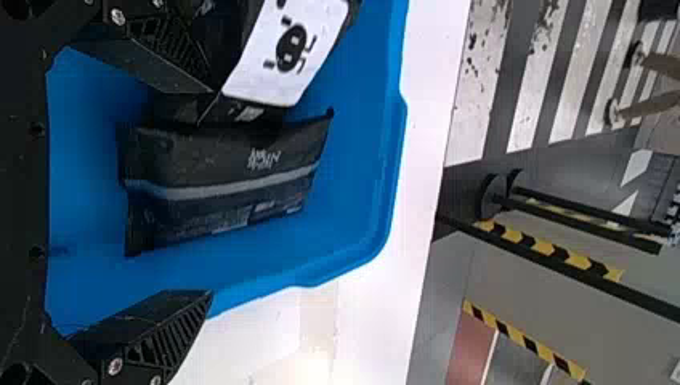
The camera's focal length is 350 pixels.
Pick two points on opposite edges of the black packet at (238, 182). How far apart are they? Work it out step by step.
Real size ≈ 12.3 cm
Endpoints: (127, 192), (314, 176)
Size in the image = √((314 - 127)² + (192 - 176)²) = 188 px
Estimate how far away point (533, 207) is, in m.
2.113
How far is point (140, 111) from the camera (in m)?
0.199
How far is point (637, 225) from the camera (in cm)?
192.8
